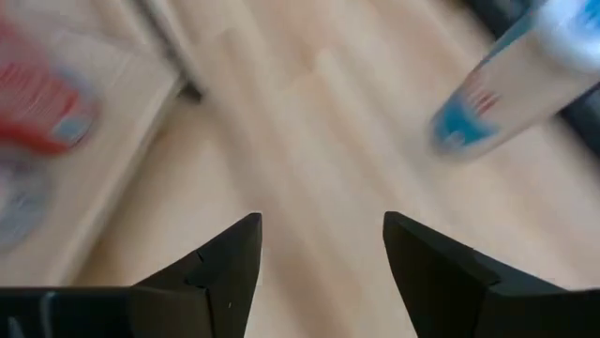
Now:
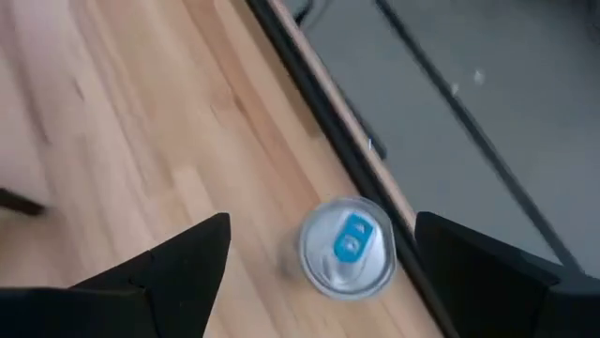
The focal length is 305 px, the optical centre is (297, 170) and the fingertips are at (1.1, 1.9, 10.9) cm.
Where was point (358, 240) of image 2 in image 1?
out of view
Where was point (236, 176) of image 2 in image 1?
[377, 53]
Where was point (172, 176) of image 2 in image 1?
[314, 59]
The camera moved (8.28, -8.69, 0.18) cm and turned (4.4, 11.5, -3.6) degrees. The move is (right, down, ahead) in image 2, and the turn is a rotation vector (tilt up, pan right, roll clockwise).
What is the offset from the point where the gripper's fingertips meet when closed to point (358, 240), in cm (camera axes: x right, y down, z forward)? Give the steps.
Same point in image 1: out of view, so can't triangulate
Estimated depth ≈ 16.1 cm
Right of the camera = (x - centre x) * depth / focal length = (358 - 297) * 16.1 / 305 = 3.2 cm
Down from the camera = (y - centre y) * depth / focal length = (240 - 170) * 16.1 / 305 = 3.7 cm
Offset = (right, down, depth) - fingertips = (3.2, 3.7, 16.1) - (1.1, 1.9, 10.9) = (2.1, 1.8, 5.2) cm
Between the fingers? no
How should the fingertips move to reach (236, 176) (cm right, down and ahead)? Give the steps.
Same point in image 1: (377, 53)
Lens distortion: small
Without the rotation = (377, 53) rotated by (-4.4, -11.5, 3.6) degrees = (319, 86)
Parallax in y = 86 - 176 = -90 px
Pixels from centre = 86 - 170 = -84 px
Depth = (focal length * move down - pixels from centre * move ahead) / parallax = (305 * (-8.69) - (-84) * 0.18) / (-90) = (-2650.45 - (-15.12)) / (-90) = -2635.33 / (-90) = 29.3 cm
Right of the camera = (x - centre x) * depth / focal length = (236 - 297) * 29.3 / 305 = -5.9 cm
Down from the camera = (y - centre y) * depth / focal length = (176 - 170) * 29.3 / 305 = 0.6 cm
Offset = (right, down, depth) - fingertips = (-5.9, 0.6, 29.3) - (1.1, 1.9, 10.9) = (-7.0, -1.3, 18.4) cm
Between the fingers? no
